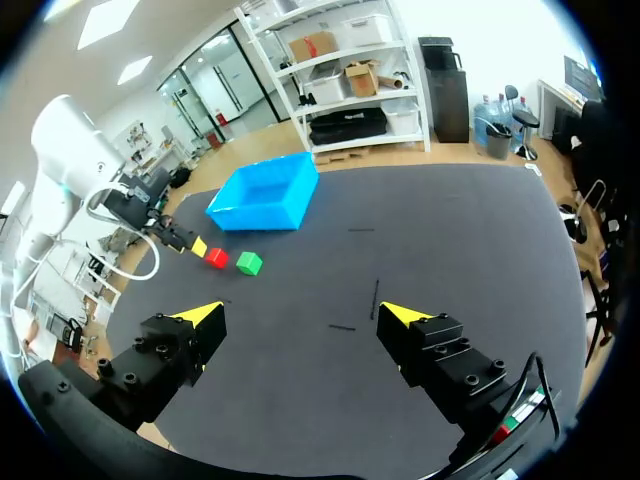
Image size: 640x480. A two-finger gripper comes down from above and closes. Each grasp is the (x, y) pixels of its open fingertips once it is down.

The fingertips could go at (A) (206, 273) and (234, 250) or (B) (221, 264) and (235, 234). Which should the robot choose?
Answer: A

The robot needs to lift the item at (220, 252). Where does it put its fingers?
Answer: [[210, 270], [227, 249]]

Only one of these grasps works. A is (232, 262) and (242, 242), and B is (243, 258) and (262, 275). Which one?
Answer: B

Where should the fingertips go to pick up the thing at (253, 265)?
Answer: [[239, 281], [257, 250]]

